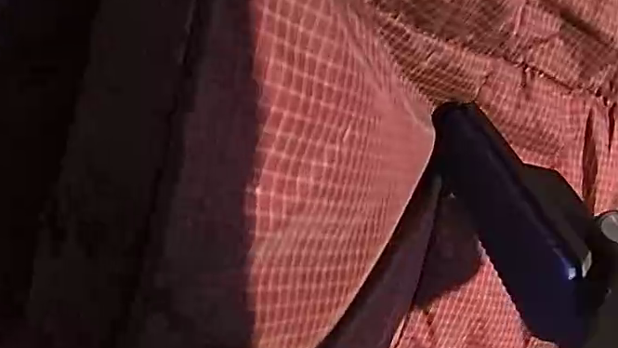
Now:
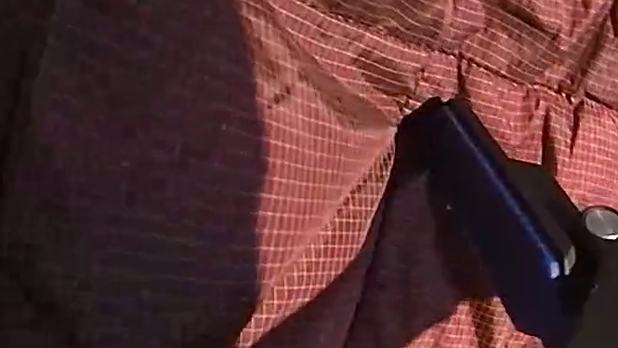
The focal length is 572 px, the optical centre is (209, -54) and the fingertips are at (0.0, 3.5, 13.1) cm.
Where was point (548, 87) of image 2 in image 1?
[591, 91]
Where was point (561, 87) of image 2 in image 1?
[600, 91]
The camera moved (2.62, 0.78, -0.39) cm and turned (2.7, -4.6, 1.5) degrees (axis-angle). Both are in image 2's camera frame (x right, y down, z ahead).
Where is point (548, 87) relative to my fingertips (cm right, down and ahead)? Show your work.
In image 1: (591, 91)
Lens distortion: too large to triangulate
Estimated depth ≈ 11.1 cm
Right of the camera ≈ 7.7 cm
Down from the camera ≈ 3.2 cm
From the fingertips = (right, down, depth) - fingertips = (7.7, 3.2, 11.1) - (0.0, 3.5, 13.1) = (7.7, -0.3, -2.0) cm
Would the fingertips close on that exact spot? no
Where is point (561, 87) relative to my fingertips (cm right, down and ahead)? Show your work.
In image 1: (600, 91)
Lens distortion: too large to triangulate
Estimated depth ≈ 11.1 cm
Right of the camera ≈ 8.1 cm
Down from the camera ≈ 3.2 cm
From the fingertips = (right, down, depth) - fingertips = (8.1, 3.2, 11.1) - (0.0, 3.5, 13.1) = (8.1, -0.3, -2.0) cm
Would the fingertips close on that exact spot? no
